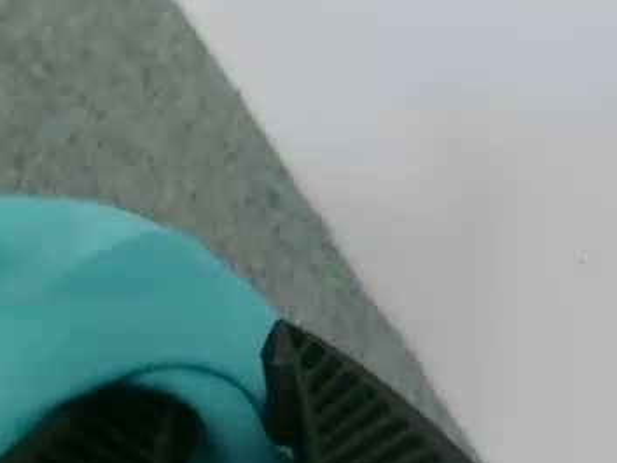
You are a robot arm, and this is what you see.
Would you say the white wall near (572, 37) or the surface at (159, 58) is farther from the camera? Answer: It would be the surface at (159, 58).
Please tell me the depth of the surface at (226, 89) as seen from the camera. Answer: Its depth is about 45 centimetres.
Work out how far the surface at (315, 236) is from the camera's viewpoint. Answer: About 46 centimetres from the camera.
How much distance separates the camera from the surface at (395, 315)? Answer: 47 centimetres.
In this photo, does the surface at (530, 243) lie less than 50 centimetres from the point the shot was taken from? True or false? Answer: true
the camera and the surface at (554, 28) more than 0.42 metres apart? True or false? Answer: false
